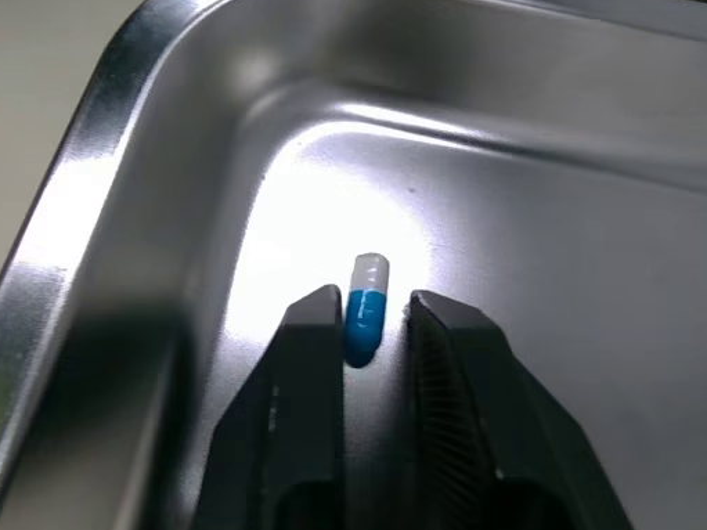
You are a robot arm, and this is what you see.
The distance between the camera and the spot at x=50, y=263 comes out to 0.078 m.
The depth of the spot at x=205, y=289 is 0.099 m.
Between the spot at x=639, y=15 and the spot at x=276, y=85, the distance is 0.075 m.
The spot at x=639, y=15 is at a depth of 0.109 m.
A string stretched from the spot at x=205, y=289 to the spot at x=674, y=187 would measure 0.104 m.
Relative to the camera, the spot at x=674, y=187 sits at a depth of 0.121 m.
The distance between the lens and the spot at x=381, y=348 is 0.103 m.
